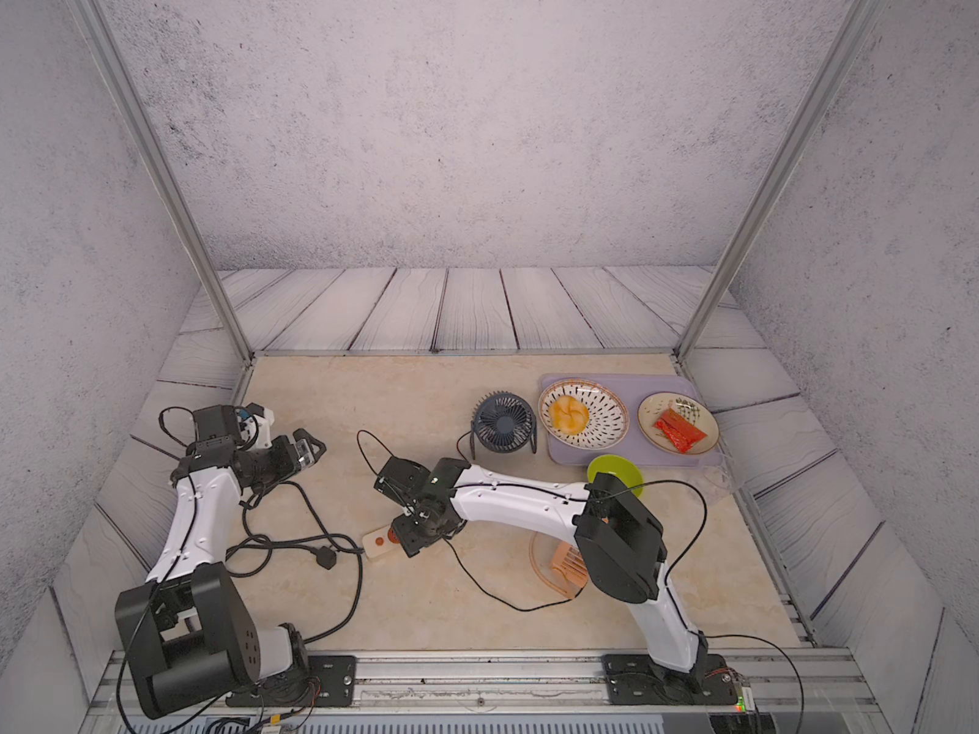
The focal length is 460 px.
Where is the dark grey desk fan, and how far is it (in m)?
(515, 409), 0.970 m
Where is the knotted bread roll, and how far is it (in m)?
(569, 415), 1.049 m
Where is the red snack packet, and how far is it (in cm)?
(670, 426), 104.2 cm
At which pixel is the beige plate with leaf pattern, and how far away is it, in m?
(679, 422), 1.060 m
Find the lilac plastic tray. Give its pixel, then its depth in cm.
(635, 389), 112.0 cm
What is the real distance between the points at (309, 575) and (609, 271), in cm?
92.0
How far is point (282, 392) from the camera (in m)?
1.16
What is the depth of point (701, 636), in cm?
65.0
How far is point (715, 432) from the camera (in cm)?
102.3
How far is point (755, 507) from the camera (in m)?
0.99
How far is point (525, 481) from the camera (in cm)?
58.4
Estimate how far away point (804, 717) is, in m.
0.70
